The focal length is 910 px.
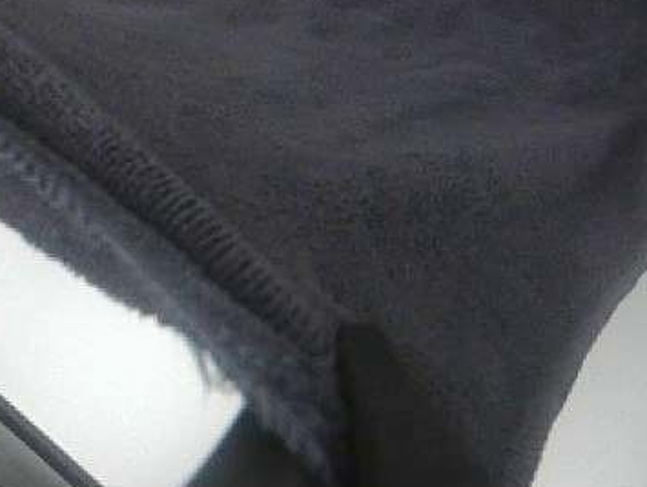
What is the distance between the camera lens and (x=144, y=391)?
47.9cm

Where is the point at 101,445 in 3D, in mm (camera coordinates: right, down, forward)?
(-114, 103, 480)

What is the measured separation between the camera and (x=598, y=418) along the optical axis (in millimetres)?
441

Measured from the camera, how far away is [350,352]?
109mm

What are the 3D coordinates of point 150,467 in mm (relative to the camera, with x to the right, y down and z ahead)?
(-87, 112, 475)

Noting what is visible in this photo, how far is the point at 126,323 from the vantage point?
0.48 metres

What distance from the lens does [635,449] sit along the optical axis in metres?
0.44

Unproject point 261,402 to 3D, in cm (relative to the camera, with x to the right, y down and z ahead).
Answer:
(-0.6, 1.6, 9.7)

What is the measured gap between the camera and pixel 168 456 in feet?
1.55

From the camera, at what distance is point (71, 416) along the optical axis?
48.5 cm

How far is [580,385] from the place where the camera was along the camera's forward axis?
0.44m

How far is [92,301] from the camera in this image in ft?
1.61
